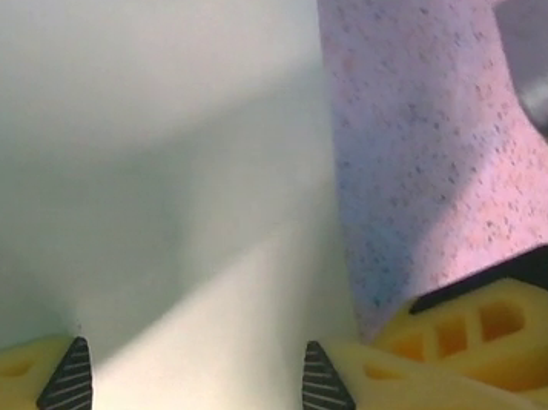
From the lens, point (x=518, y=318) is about 5.3 inches away.
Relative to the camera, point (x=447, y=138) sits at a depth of 7.4 inches.
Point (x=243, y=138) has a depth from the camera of 4.8 inches.
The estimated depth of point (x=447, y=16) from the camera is 7.1 inches.
